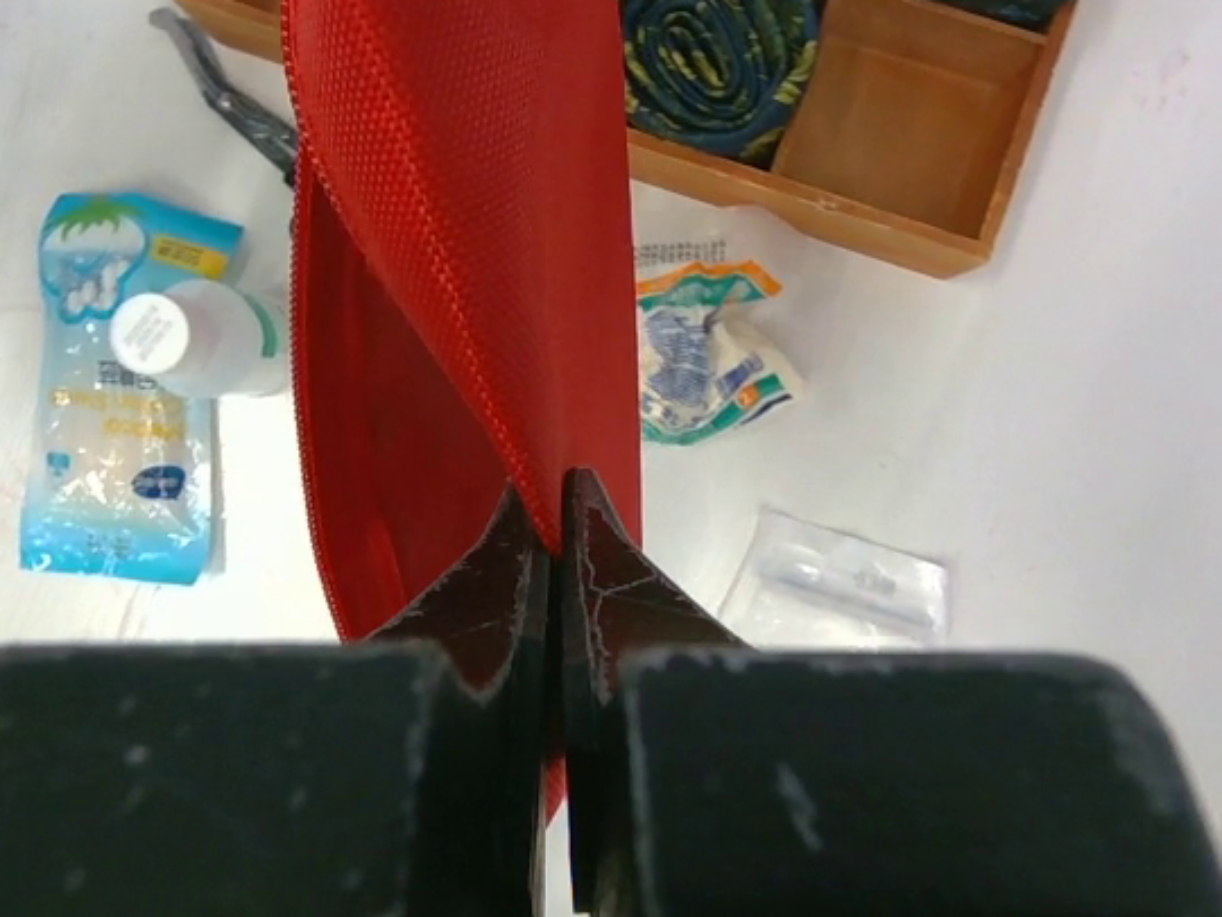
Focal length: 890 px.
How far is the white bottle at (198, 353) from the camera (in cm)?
33.2
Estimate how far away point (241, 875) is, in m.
0.030
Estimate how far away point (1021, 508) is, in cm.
37.6
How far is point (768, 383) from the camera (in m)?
0.362
